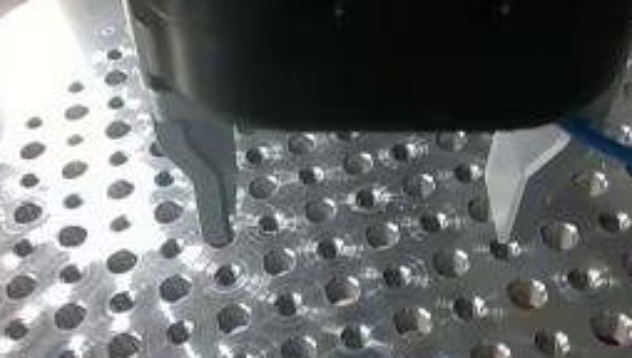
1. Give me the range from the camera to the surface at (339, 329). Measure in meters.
Around 0.185 m.
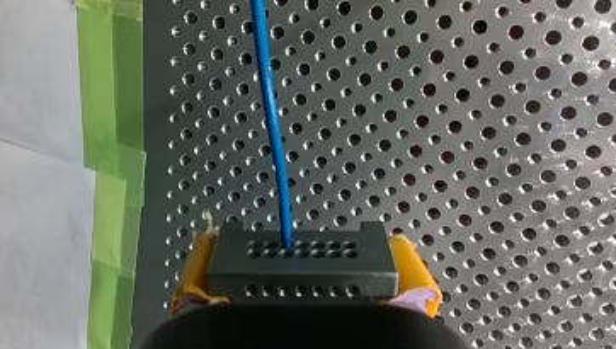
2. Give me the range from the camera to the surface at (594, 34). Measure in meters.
Around 0.289 m.
